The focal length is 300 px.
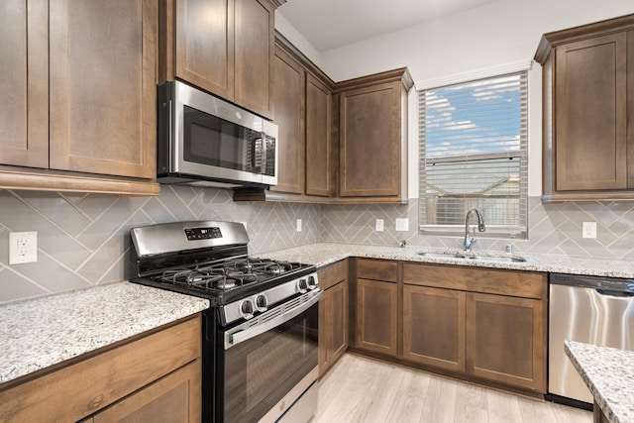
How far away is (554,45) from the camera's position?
2.15 metres

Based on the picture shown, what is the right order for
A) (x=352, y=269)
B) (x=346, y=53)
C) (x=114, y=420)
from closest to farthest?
(x=114, y=420) → (x=352, y=269) → (x=346, y=53)

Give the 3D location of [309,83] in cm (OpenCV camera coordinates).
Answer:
(-6, -109, 260)

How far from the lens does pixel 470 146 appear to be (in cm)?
279

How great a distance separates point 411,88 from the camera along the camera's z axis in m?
3.00

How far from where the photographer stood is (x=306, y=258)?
229cm

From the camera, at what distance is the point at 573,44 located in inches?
82.4

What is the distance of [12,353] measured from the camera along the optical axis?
761 millimetres

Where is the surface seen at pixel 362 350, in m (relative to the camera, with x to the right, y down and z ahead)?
(0.39, 1.19, 2.60)

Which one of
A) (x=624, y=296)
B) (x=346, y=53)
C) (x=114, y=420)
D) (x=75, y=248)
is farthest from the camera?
(x=346, y=53)

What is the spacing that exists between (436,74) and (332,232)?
187 cm

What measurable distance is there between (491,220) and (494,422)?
60.4 inches

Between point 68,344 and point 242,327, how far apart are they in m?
0.58

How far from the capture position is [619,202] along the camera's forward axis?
2.24 meters

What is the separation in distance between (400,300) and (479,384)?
787 millimetres

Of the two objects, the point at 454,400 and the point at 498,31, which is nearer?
the point at 454,400

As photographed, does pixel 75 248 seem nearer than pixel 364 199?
Yes

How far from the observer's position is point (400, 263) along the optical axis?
2.43 m

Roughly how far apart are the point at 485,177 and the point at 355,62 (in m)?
1.82

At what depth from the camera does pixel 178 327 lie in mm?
1114

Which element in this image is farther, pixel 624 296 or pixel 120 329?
pixel 624 296

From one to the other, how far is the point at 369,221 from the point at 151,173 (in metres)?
2.22

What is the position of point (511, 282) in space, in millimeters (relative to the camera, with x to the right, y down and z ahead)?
(1323, 485, 2062)
